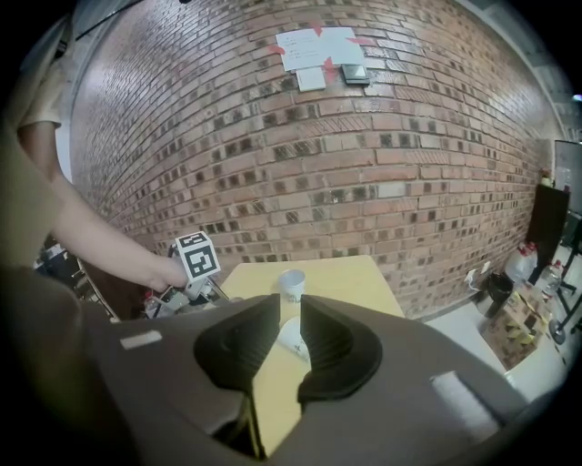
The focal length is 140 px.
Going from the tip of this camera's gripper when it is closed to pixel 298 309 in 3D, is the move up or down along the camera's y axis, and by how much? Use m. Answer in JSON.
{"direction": "down", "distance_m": 0.182}

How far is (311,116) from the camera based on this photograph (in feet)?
1.255

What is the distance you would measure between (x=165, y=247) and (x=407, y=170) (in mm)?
1344

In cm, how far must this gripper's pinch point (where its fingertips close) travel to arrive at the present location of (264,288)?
40.4

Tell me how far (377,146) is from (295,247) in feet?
1.613

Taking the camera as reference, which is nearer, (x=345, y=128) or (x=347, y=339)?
(x=347, y=339)

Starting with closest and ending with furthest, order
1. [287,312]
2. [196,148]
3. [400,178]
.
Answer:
1. [287,312]
2. [400,178]
3. [196,148]

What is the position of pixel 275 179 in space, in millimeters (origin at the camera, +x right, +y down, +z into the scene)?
(-55, -172, 481)

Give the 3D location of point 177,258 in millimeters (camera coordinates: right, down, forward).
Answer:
(-217, 61, 217)

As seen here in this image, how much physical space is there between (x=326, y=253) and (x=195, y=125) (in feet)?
2.560

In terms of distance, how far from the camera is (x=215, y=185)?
51.6 cm

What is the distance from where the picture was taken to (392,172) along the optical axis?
1.342ft

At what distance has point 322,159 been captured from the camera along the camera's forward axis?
434mm

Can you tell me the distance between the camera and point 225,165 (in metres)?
0.481

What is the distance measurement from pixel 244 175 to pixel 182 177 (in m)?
0.331

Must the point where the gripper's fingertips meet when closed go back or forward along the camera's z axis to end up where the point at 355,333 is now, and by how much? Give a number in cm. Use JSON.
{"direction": "back", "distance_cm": 5.0}

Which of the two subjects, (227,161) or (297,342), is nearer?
(297,342)

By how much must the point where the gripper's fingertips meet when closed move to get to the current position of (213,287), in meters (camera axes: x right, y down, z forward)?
(-0.154, 0.071, 0.144)

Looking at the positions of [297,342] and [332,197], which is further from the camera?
[332,197]

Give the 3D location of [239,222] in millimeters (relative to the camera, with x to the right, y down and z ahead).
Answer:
(-219, -20, 566)

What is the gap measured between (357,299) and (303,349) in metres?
0.215

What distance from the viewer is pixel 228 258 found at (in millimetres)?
653

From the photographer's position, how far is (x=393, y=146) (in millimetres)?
374

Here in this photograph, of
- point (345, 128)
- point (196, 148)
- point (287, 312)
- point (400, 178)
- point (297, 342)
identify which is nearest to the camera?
point (297, 342)

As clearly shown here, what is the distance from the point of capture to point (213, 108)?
1.301 feet

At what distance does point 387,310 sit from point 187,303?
18.41 inches

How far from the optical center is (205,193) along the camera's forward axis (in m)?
0.536
